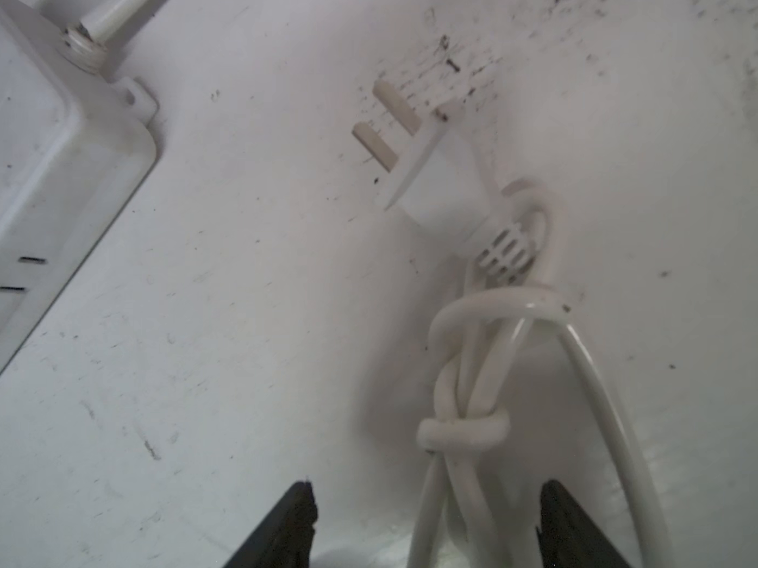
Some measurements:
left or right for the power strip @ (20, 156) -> left
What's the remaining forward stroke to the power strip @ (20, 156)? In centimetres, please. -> 6.0 cm
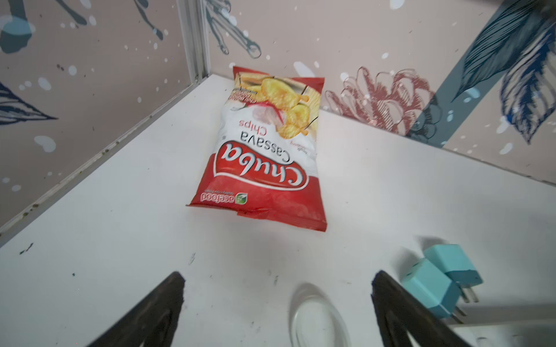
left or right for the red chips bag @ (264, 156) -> left
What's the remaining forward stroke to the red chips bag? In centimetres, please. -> 20.0 cm
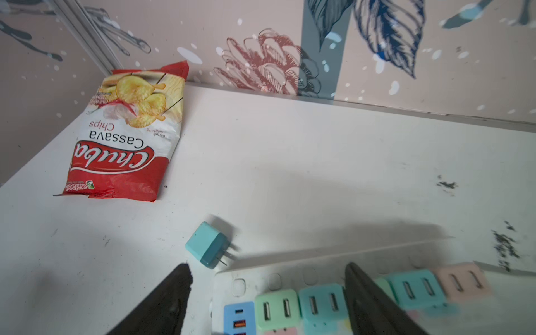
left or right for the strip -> right
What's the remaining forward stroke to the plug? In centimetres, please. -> 11.5 cm
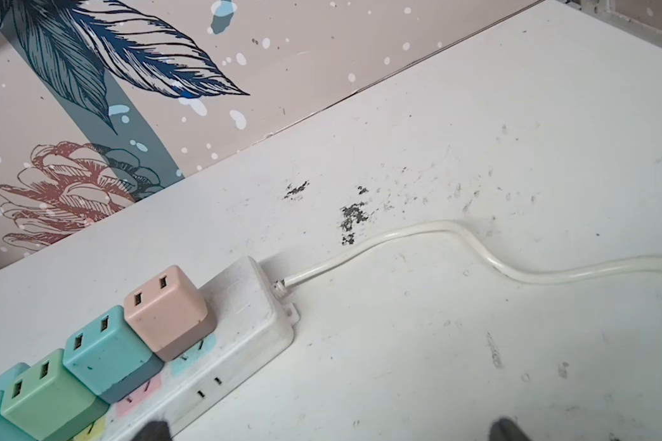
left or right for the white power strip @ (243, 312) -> left
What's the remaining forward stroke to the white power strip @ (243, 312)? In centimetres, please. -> 16.7 cm
